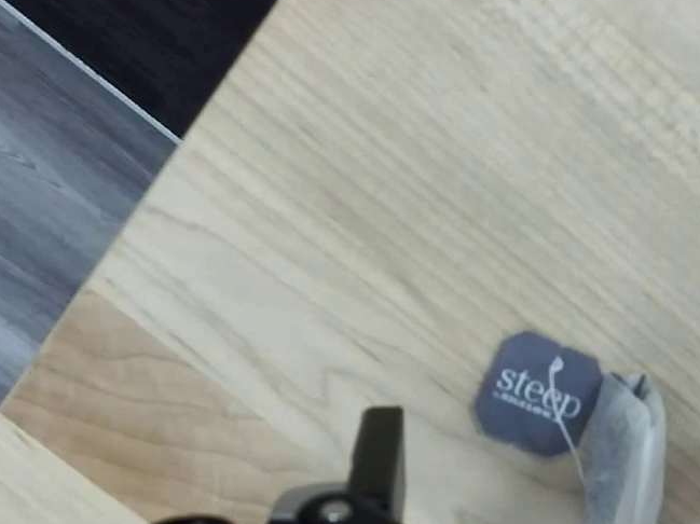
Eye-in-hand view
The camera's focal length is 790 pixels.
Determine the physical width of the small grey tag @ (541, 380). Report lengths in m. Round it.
Roughly 0.03 metres.
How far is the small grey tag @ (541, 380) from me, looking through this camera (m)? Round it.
The camera is 0.19 metres from the small grey tag @ (541, 380).
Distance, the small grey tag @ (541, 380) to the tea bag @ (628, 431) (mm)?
The distance is about 26 millimetres.
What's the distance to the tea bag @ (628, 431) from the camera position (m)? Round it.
The tea bag @ (628, 431) sits about 0.18 metres away.
